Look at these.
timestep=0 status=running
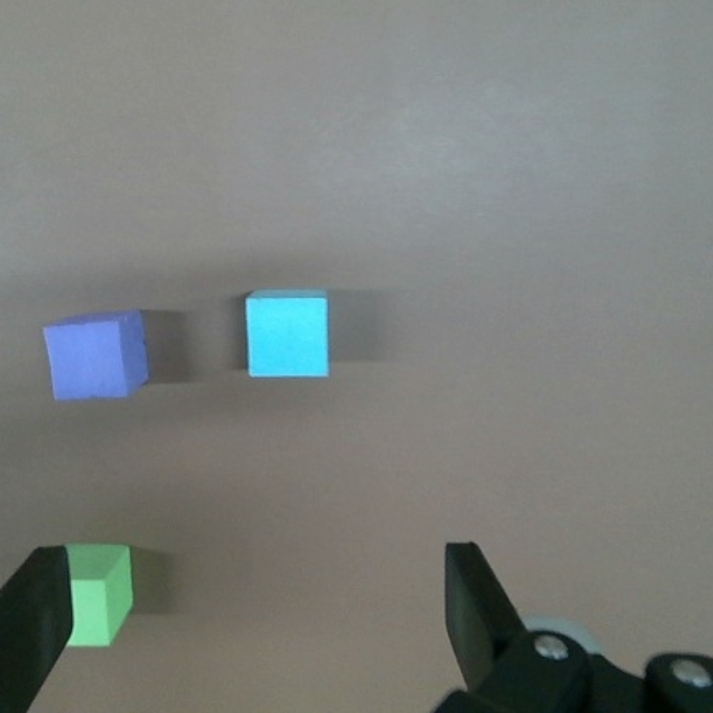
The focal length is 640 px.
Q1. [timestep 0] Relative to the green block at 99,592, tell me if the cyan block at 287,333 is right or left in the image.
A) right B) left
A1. A

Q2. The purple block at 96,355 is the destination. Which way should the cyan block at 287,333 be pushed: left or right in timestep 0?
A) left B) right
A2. A

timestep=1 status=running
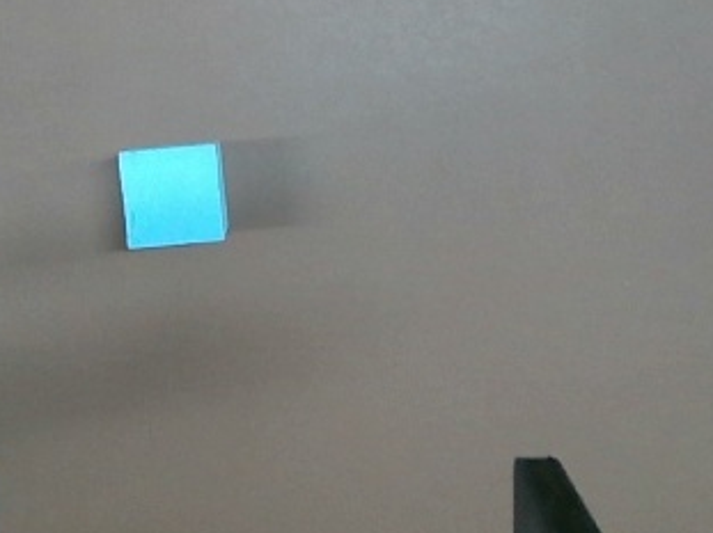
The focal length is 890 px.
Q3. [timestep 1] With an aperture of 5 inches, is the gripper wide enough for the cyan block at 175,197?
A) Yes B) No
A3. A

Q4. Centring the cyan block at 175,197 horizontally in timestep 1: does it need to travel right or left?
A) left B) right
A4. B

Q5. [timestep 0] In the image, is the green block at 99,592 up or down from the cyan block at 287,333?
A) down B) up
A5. A

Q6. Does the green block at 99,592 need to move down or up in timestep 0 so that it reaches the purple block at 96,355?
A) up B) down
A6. A

